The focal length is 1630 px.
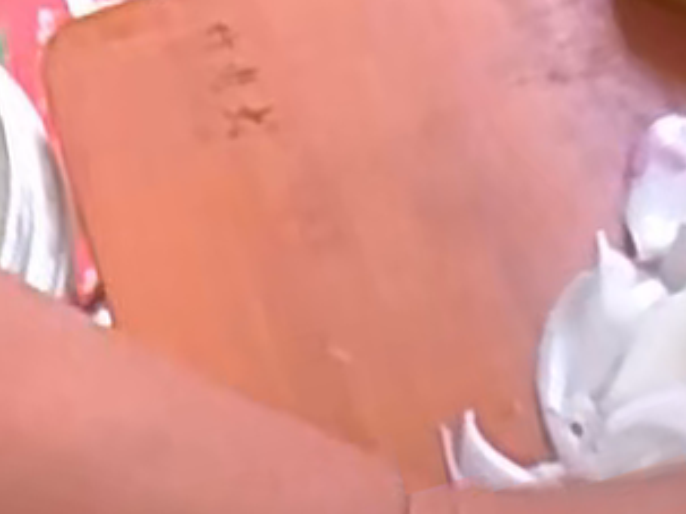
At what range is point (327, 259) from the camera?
0.521m

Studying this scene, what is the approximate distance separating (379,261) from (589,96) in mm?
92

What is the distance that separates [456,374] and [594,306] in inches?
1.83

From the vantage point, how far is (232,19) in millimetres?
578

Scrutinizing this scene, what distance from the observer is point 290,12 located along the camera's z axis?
0.579 meters

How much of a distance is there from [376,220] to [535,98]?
68 millimetres

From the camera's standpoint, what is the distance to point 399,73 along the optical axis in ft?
1.822

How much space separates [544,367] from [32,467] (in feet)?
0.677

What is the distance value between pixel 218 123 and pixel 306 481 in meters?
0.253

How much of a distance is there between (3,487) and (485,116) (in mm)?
279

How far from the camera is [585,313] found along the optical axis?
47.4 cm

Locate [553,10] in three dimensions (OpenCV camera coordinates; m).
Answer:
(0.072, -0.085, 0.555)

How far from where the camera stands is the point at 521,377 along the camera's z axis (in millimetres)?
478

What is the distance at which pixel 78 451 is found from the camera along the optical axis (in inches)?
11.78

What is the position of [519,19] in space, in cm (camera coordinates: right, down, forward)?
(6.0, -8.1, 55.4)

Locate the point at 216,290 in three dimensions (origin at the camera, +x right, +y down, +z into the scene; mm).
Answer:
(-39, 11, 520)

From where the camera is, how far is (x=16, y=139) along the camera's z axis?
59.8 centimetres

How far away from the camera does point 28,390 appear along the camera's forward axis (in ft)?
0.975
